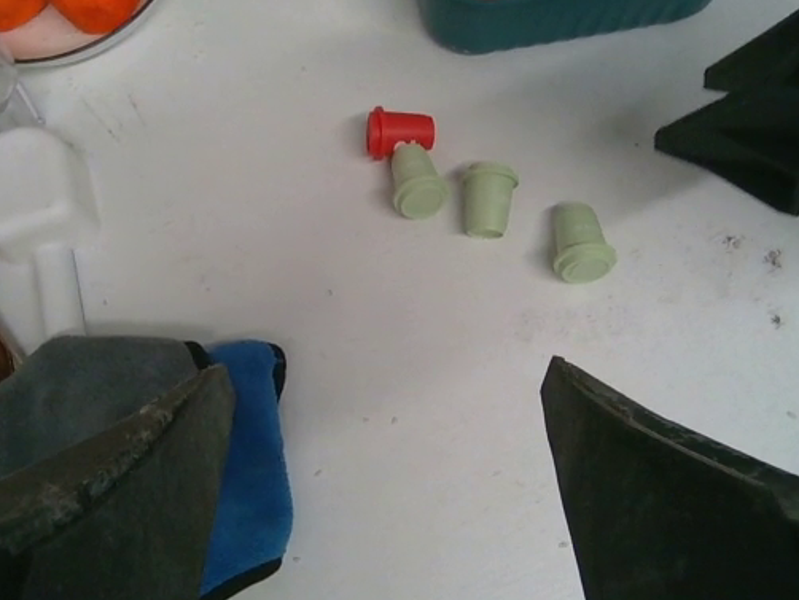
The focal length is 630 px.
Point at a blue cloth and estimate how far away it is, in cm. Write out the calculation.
Position in the image: (241, 468)
Endpoints: (244, 581), (253, 341)
Apparent size = √((253 − 244)² + (581 − 341)²) = 240 px
Actual size ≈ 13.1 cm
Depth = focal length × actual size ÷ apparent size = 630 × 13.1 ÷ 240 = 34.4 cm
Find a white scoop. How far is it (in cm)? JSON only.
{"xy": [34, 198], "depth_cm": 40.3}
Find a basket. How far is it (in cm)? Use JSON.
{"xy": [583, 13], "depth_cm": 43.4}
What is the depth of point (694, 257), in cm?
40.2
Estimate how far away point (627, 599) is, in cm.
9.4
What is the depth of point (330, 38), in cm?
48.8
